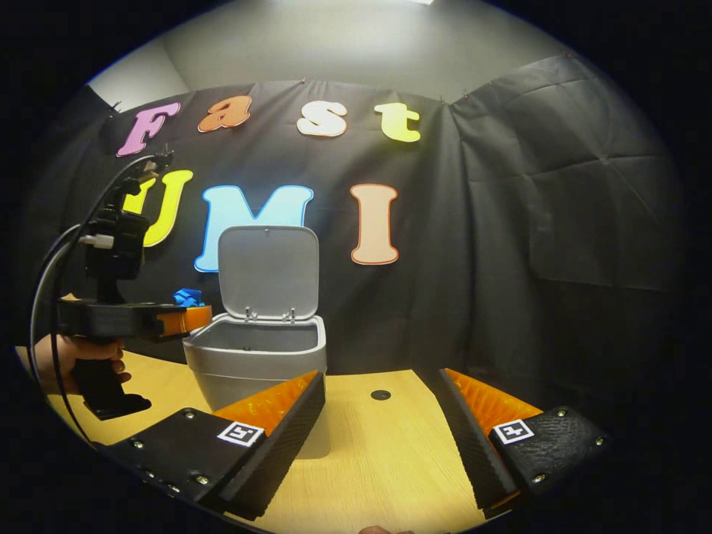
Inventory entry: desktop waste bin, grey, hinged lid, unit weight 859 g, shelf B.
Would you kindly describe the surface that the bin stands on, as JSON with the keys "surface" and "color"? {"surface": "table", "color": "light wood"}
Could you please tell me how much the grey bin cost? I'm afraid I can't tell the bin's price from a photo.
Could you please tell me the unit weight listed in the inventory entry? 859 g
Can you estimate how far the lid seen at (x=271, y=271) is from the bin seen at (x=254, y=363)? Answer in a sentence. I get 22.9 centimeters.
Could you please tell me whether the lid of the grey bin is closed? No, the lid is open.
